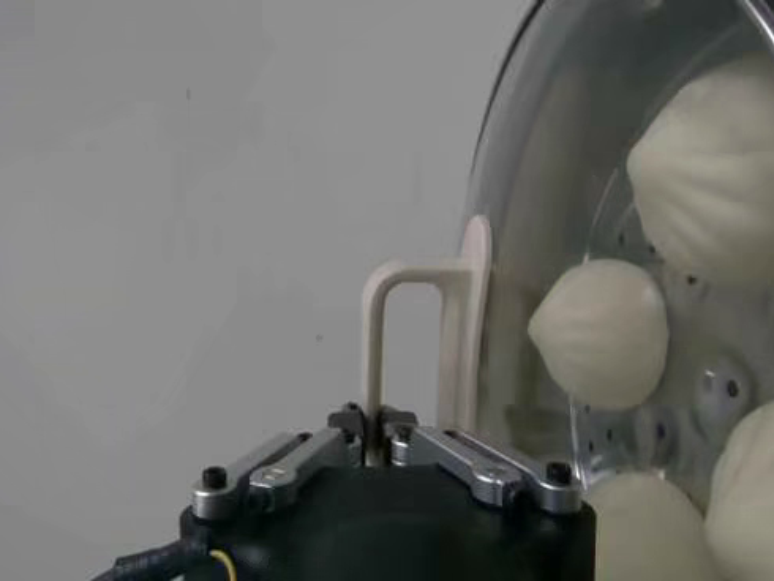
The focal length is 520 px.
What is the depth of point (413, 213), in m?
0.508
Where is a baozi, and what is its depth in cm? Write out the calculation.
Position in the image: (599, 321)
Endpoints: (556, 282), (656, 382)
Size in the image = sqrt((656 - 556)^2 + (382 - 282)^2) = 141 px
Actual size ≈ 6.7 cm
Depth = focal length * actual size / size in the image = 520 * 6.7 / 141 = 24.7 cm
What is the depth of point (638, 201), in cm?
18.9
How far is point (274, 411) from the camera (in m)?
0.546
